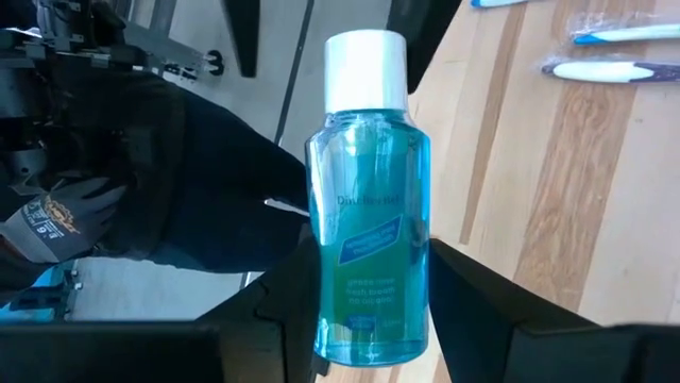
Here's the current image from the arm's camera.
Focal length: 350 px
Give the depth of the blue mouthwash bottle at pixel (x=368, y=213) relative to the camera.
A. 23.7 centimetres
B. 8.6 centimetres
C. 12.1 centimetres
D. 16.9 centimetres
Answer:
B
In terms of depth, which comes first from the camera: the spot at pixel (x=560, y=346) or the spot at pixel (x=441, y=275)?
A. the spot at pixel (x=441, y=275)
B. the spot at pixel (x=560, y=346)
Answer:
B
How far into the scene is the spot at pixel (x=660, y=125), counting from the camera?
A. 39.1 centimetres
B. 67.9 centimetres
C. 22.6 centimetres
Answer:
C
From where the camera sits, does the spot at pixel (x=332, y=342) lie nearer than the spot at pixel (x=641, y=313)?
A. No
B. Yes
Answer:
B
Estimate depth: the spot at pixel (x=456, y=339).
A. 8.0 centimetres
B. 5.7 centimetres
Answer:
A
